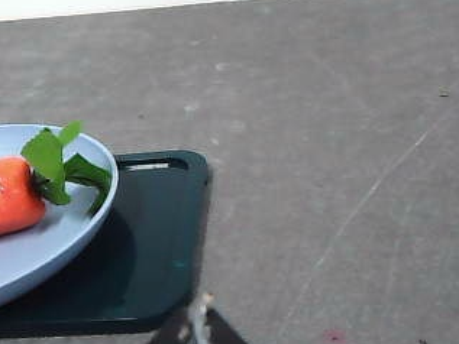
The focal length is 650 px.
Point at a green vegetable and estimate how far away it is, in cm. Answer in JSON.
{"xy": [44, 151], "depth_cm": 33.7}
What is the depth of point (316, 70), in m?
0.534
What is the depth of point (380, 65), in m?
0.526
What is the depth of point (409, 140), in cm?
41.9
